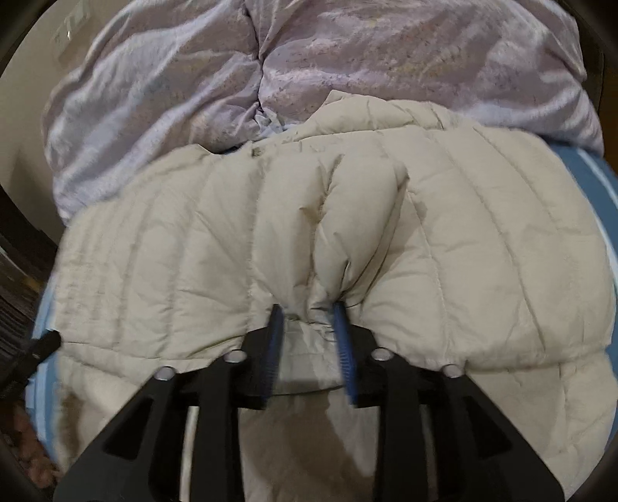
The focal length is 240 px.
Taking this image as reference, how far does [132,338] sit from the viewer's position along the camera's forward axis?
116mm

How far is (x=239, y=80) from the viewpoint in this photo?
0.804 feet

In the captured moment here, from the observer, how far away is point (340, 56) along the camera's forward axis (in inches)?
7.55

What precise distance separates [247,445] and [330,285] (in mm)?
88

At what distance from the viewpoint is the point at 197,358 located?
0.106 metres

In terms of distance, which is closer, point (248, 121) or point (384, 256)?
point (384, 256)

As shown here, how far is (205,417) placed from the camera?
0.157ft

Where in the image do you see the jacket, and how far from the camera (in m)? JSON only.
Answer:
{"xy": [347, 216], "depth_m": 0.102}

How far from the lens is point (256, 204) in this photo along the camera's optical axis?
0.127 m

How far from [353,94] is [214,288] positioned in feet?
0.777

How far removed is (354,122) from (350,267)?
16.2 cm

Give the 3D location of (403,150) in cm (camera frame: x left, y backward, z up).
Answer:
(-7.8, -17.1, 8.3)

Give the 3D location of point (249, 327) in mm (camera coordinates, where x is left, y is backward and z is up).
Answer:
(29, -112, -38)

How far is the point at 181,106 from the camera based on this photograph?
248mm

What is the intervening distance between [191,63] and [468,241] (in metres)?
0.352

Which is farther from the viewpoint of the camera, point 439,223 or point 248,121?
point 248,121

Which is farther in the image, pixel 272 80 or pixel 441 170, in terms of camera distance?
pixel 272 80

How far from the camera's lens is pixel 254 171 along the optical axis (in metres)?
0.136
